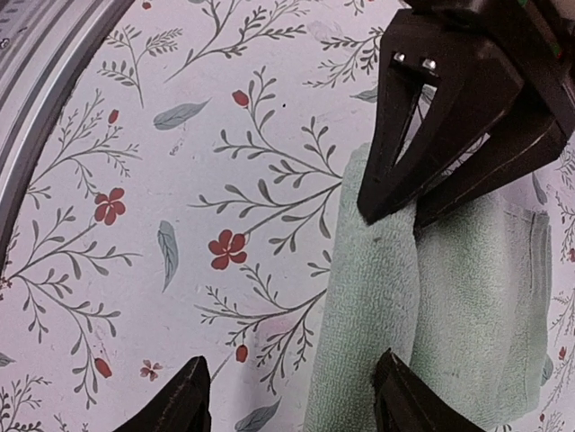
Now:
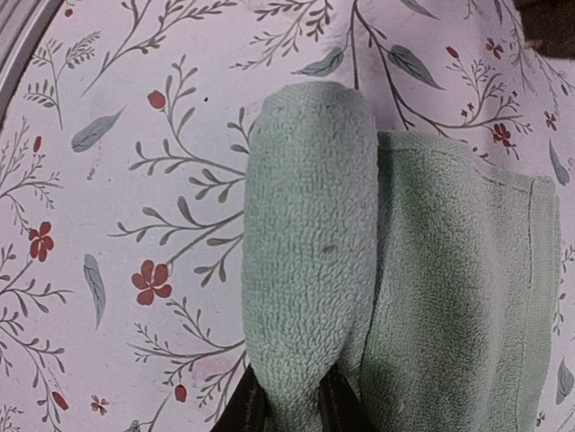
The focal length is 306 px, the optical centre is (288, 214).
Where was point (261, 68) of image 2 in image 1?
[327, 89]
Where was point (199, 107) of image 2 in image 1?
[278, 111]
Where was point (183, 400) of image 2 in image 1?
[243, 359]
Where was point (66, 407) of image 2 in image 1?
[108, 374]
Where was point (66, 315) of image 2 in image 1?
[130, 278]
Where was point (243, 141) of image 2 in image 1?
[314, 143]
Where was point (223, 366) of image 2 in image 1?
[285, 326]
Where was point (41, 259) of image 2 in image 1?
[108, 223]
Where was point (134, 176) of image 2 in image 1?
[218, 158]
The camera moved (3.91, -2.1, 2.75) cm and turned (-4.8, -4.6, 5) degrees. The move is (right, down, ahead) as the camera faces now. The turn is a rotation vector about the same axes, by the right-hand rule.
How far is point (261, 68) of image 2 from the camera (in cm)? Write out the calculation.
In image 1: (327, 89)
Lens distortion: too large to triangulate
Estimated depth ≈ 12.3 cm
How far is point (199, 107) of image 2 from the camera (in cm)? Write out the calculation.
In image 1: (278, 111)
Lens distortion: too large to triangulate
Estimated depth ≈ 12.0 cm
